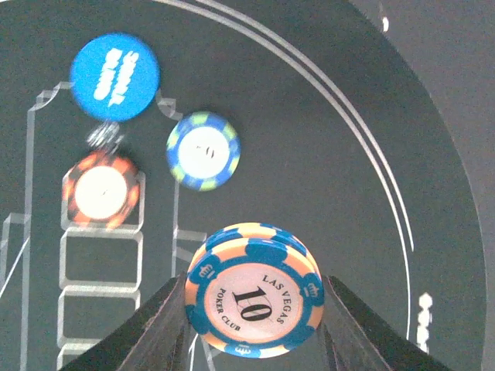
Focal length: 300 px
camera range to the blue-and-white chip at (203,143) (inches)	6.7
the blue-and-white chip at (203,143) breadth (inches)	1.6
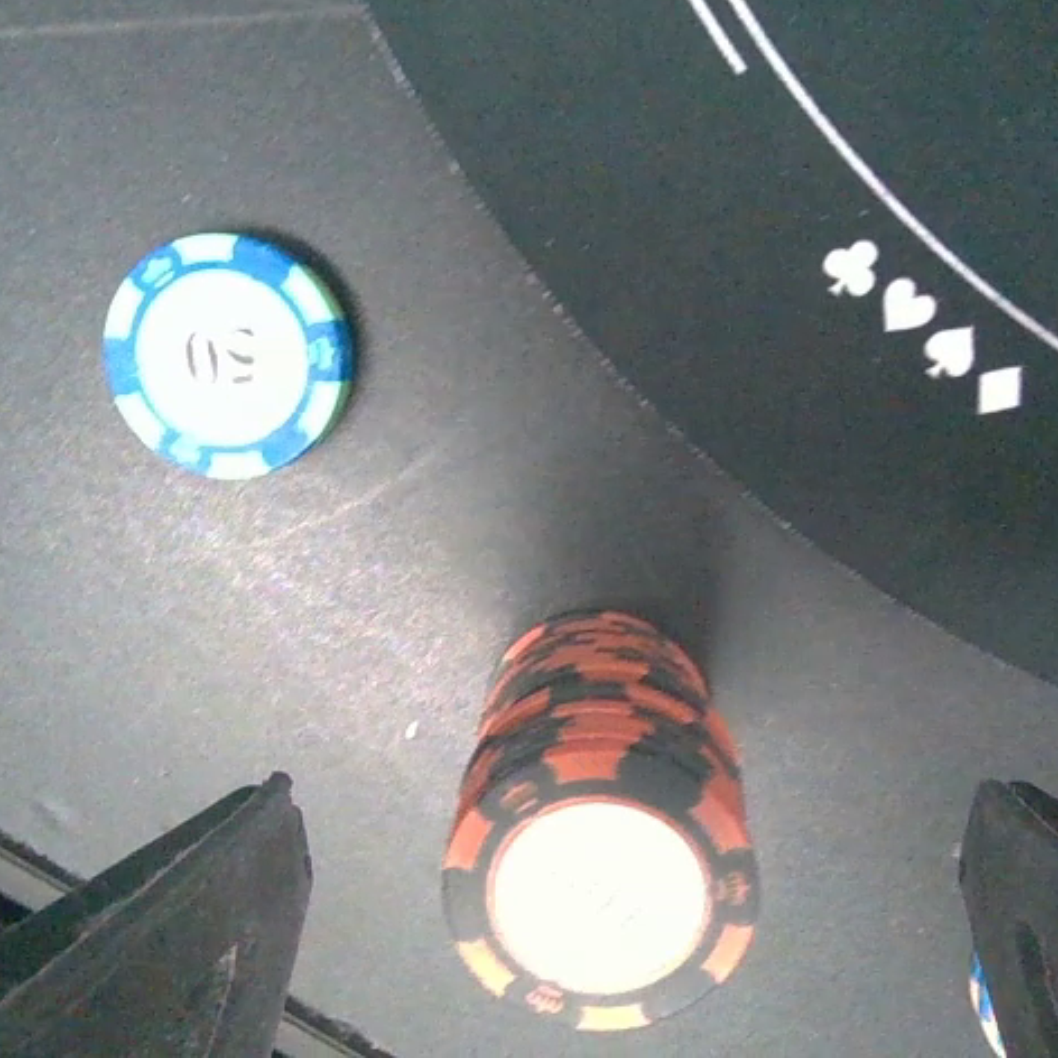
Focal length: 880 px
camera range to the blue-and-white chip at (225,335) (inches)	5.7
